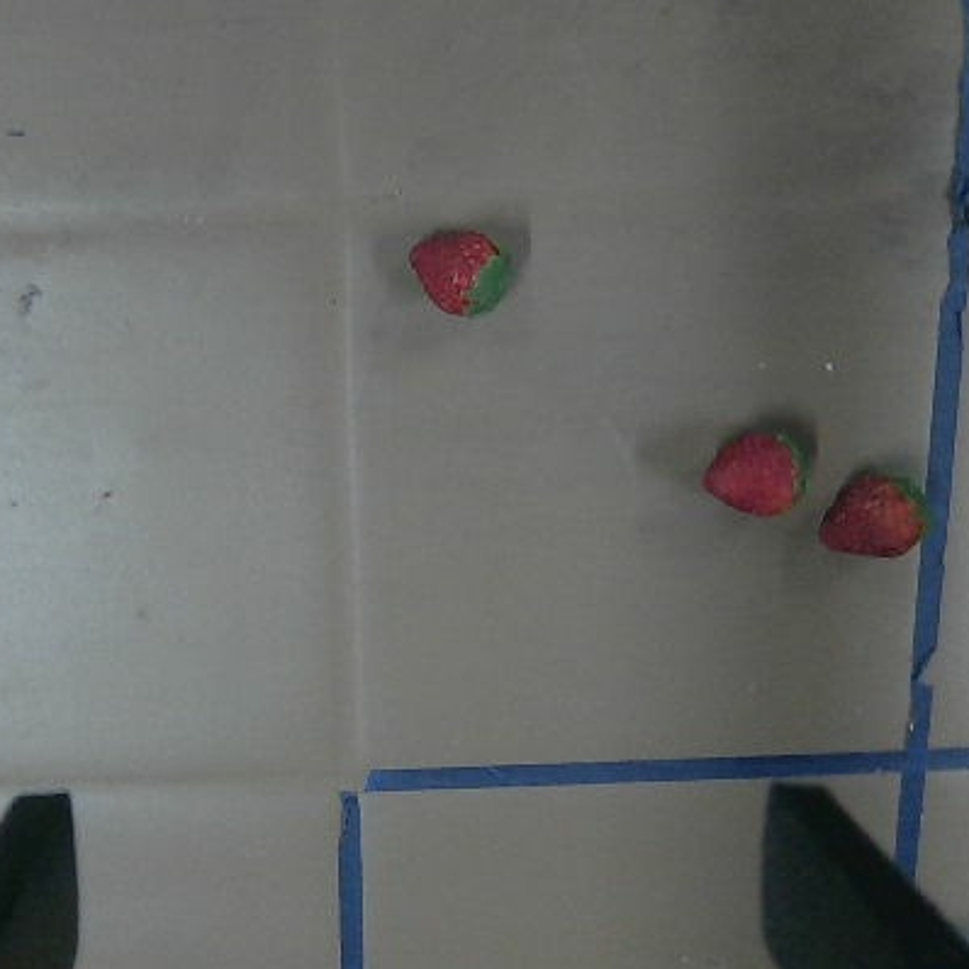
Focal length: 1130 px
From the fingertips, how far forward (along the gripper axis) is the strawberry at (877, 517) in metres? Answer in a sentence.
Looking down the gripper's axis, the fingertips are behind the strawberry at (877, 517) by 0.278m.
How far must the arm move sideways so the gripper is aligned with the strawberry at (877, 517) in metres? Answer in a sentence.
Lining my fingers up with the strawberry at (877, 517) takes a sideways move of 0.197m to the right.
